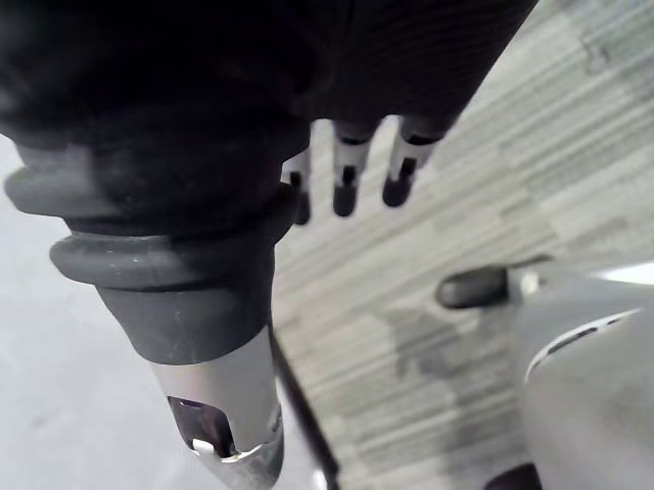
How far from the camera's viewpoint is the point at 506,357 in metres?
0.555

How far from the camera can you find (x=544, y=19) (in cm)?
59.3

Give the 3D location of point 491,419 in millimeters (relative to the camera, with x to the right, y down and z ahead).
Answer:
(310, 291, 553)

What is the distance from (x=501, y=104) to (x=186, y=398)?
735 millimetres

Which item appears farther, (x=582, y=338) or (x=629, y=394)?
(x=582, y=338)

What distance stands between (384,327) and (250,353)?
586 millimetres

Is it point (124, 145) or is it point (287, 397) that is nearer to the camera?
point (124, 145)

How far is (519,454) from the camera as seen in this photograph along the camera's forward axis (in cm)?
53.4

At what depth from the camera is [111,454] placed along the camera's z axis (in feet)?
1.082

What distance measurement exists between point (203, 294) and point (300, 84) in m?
0.048

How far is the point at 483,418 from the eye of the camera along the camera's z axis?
0.557 m

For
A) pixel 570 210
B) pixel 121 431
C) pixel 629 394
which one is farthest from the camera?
pixel 570 210

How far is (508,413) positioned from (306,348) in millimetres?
397

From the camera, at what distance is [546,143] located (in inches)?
22.40

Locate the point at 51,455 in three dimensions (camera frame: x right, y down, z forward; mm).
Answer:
(-251, 188, 286)

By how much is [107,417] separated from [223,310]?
0.389 meters

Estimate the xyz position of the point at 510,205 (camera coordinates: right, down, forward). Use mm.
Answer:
(359, -96, 578)

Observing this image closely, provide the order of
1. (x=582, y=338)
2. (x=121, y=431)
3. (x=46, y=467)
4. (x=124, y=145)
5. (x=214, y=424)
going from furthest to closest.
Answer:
(x=121, y=431) > (x=46, y=467) > (x=582, y=338) > (x=214, y=424) > (x=124, y=145)

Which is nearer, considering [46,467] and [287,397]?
[46,467]

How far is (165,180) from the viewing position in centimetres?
4.9

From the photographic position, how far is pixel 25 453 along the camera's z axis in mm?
270

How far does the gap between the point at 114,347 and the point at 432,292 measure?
531 mm

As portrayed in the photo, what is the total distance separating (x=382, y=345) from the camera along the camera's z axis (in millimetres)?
630
